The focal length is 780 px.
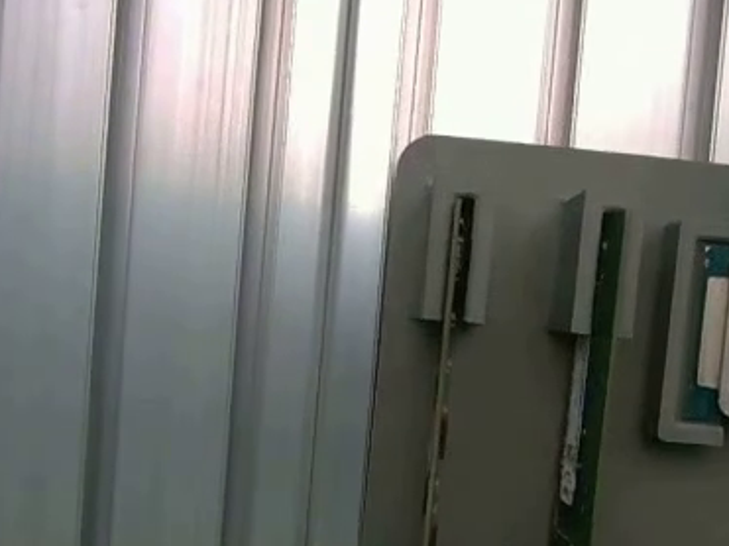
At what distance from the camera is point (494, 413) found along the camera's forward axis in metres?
0.205

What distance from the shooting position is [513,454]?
0.204 m

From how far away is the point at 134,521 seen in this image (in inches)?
8.38

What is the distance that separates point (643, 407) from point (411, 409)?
0.062 metres

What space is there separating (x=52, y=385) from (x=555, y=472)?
140 mm

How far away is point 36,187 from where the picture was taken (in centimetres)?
21.8

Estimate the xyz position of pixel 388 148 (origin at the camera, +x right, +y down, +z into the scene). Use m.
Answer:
(0.007, -0.034, 0.218)

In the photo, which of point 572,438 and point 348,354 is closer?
point 572,438

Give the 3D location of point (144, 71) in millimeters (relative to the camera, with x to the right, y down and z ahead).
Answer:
(-60, -55, 220)

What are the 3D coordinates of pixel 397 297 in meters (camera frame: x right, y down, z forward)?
(0.009, 0.007, 0.211)

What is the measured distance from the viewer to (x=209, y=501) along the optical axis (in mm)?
213

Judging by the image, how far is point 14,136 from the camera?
219 millimetres

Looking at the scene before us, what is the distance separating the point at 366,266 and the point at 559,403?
6.4 centimetres

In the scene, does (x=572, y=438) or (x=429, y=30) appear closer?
(x=572, y=438)

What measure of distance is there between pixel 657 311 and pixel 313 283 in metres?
0.093

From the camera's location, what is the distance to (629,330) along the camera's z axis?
7.19 inches

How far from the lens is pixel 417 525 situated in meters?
0.205

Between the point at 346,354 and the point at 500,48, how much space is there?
0.310ft

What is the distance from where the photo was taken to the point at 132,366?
0.706 feet
